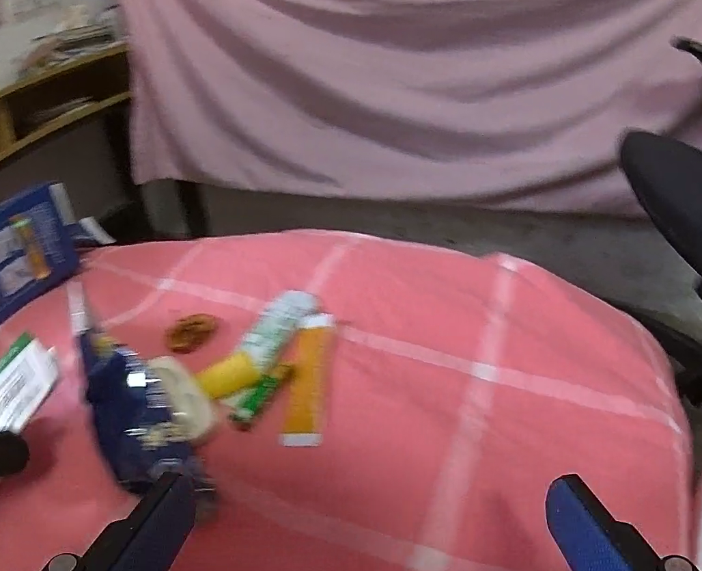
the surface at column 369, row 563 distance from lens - 110 mm
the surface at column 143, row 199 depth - 1386 mm
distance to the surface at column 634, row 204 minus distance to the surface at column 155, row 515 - 688 mm
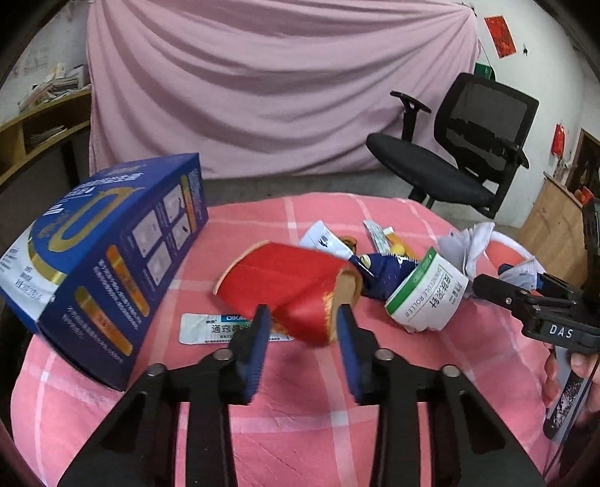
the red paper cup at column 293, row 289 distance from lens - 127 mm
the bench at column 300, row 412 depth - 104 mm
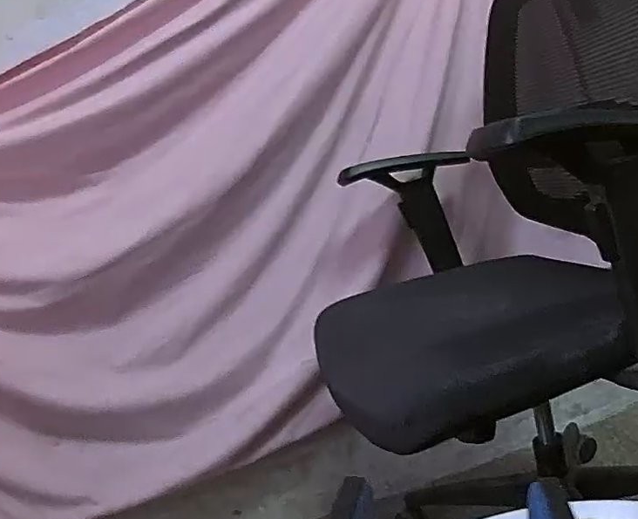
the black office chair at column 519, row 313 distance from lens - 555 mm
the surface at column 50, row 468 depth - 995 mm
